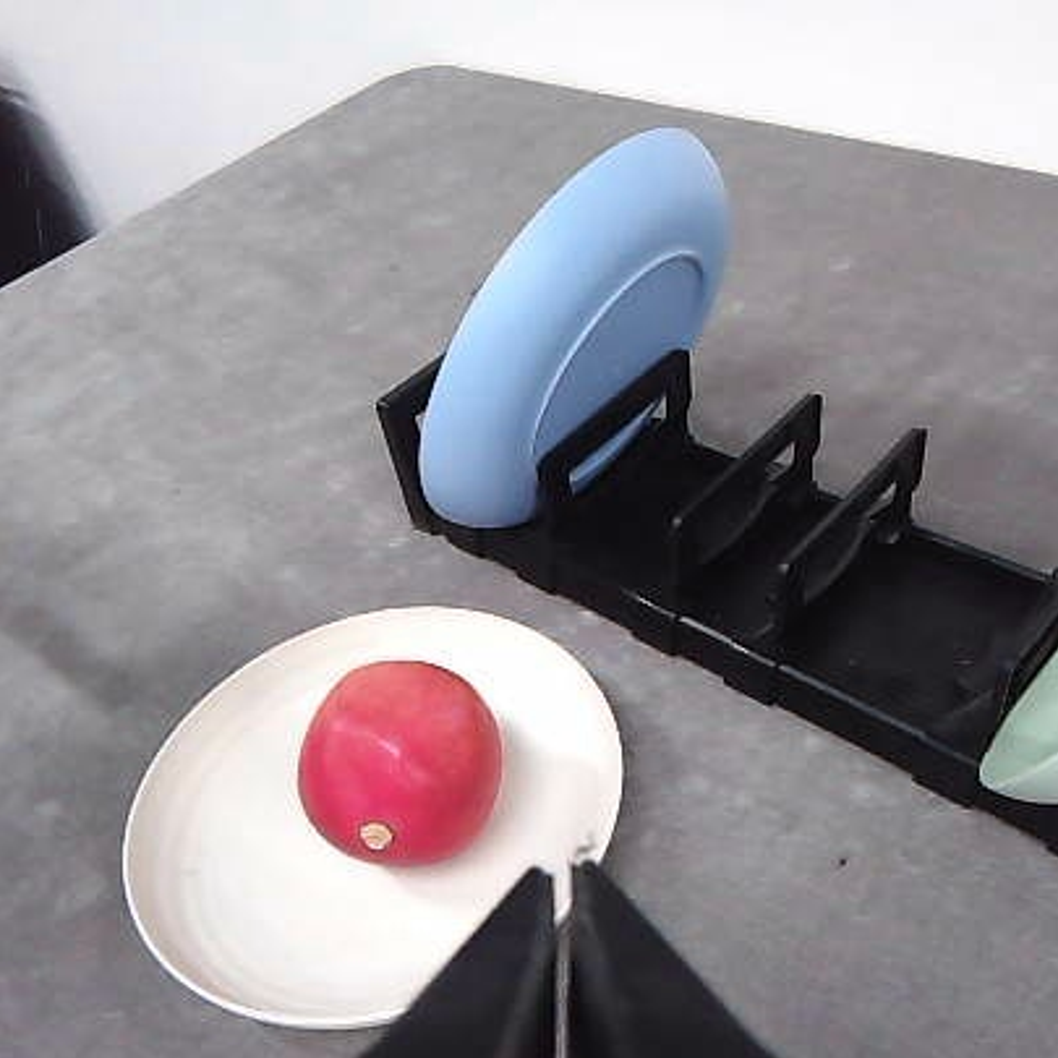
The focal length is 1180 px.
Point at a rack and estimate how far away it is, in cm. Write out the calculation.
Position in the image: (892, 633)
Opposite edges: (775, 703), (916, 429)
Size in the image = sqrt((916 - 775)^2 + (703 - 429)^2) = 308 px
Physical size: about 13.1 cm
Depth = focal length * physical size / size in the image = 1180 * 13.1 / 308 = 50.2 cm
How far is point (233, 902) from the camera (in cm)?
46.8
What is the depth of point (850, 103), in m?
0.86
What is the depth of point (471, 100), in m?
1.03
